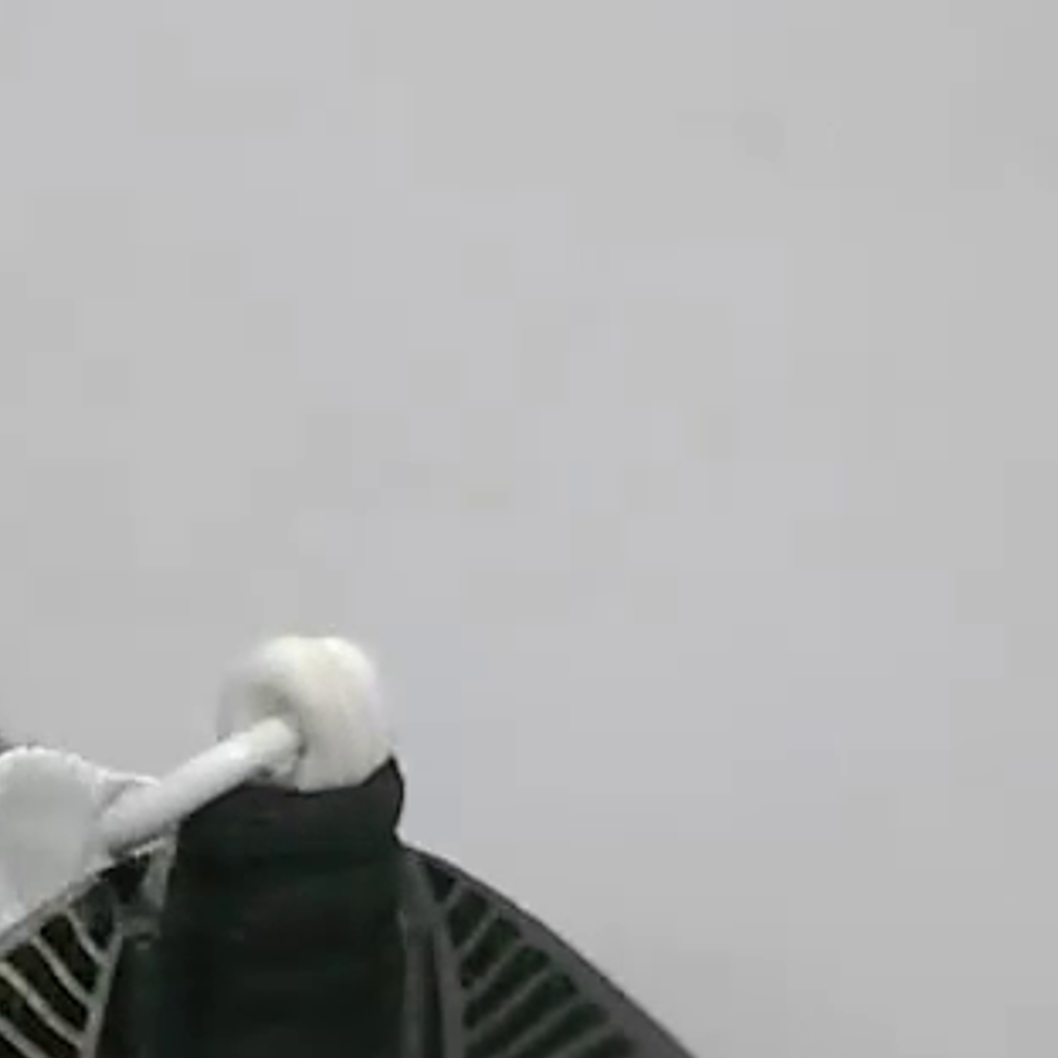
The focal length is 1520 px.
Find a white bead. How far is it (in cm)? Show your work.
Location: (303, 703)
Edges: (310, 639), (310, 788)
Span in pixels = 788 − 639 = 149 px
Real span ≈ 1.2 cm
Depth = focal length × real span / span in pixels = 1520 × 1.2 / 149 = 12.2 cm
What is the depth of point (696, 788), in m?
0.418
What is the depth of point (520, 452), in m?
0.409
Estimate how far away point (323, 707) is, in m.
0.122
